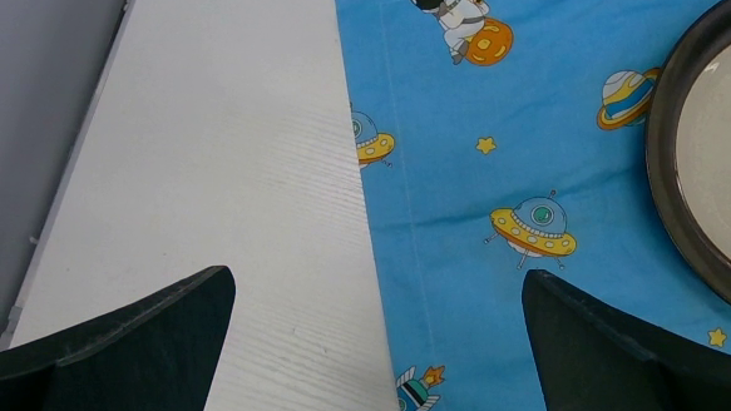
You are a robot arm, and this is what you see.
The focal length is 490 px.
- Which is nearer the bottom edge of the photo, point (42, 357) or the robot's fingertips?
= point (42, 357)
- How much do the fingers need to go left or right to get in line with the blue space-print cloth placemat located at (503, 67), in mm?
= right by 77
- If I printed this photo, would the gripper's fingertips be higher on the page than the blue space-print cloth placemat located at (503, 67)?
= no
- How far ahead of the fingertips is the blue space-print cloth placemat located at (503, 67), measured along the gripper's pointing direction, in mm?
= 205
